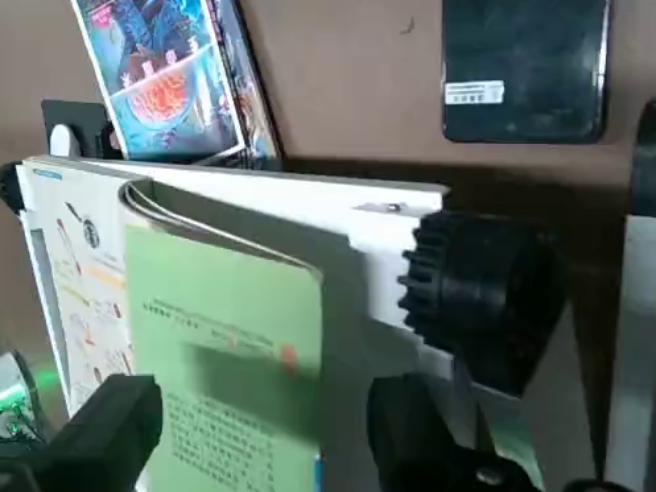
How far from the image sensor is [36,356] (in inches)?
42.50

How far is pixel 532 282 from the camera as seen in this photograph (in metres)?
0.136

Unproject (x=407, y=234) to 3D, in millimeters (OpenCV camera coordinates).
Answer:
(23, -4, 153)

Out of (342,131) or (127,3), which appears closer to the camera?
(342,131)

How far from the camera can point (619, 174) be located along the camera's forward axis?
0.224m

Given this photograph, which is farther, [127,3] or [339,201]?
[127,3]

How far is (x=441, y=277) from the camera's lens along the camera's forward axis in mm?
137

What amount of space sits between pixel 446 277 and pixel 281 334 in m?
0.052

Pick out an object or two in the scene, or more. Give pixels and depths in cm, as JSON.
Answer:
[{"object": "book", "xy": [222, 381], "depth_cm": 17.6}]

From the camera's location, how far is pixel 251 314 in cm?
16.0

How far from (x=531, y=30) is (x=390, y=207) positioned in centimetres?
12.7

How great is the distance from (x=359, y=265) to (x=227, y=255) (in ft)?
0.141

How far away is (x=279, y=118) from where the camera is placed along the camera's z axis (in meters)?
0.361

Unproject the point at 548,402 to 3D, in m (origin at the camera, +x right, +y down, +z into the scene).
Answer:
(0.068, 0.048, 0.162)

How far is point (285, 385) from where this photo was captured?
160 millimetres

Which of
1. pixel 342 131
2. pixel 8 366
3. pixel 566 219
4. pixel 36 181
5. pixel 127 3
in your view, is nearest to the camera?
pixel 566 219

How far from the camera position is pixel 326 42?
315 millimetres

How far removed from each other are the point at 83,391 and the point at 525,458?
1.262 ft
